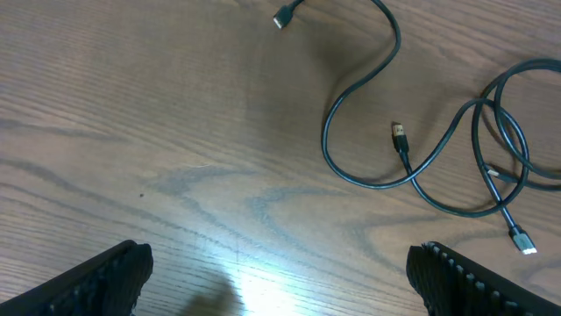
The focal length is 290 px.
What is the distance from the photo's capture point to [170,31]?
327mm

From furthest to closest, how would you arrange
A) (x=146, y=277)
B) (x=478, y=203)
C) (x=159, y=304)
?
(x=478, y=203)
(x=159, y=304)
(x=146, y=277)

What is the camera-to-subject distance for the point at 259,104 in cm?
32.3

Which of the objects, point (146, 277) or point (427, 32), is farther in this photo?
point (427, 32)

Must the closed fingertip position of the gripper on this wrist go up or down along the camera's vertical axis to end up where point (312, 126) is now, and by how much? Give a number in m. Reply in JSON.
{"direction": "up", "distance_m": 0.069}

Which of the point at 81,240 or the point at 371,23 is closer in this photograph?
the point at 81,240

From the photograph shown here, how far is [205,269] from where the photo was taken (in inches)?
12.00

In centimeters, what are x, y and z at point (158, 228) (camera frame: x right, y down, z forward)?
(-13.4, 7.6, 30.7)

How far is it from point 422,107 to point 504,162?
4.49 inches

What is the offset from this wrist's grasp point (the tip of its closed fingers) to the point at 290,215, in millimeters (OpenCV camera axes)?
(10, 29, 218)

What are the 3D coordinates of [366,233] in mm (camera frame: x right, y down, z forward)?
(93, 83, 314)

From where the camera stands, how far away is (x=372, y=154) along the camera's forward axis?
0.32 metres

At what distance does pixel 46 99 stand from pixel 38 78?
0.086 ft

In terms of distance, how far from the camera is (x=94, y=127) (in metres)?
0.31

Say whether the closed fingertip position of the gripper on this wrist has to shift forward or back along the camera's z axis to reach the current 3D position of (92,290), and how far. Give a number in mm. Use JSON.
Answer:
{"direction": "back", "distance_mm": 27}

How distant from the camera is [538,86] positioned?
0.34m

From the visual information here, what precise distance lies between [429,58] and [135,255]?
1.194 ft

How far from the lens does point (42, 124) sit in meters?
0.31

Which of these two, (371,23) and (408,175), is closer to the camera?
(408,175)

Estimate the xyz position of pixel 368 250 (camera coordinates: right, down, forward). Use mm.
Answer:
(95, 101, 312)

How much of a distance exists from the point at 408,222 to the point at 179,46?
0.33 metres

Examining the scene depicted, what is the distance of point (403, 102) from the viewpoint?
0.33m

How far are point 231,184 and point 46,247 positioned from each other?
209 millimetres

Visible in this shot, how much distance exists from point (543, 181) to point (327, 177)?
253mm

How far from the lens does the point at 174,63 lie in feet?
1.06

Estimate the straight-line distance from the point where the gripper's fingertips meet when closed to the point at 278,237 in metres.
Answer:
0.22

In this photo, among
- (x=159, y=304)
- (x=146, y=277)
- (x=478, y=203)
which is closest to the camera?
(x=146, y=277)
